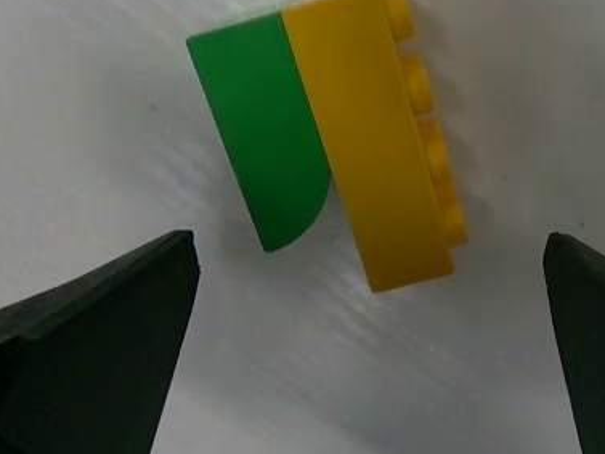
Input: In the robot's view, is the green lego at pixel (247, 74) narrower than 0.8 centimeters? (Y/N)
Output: N.
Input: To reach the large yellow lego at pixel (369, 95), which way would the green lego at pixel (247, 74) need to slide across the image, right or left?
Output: Right.
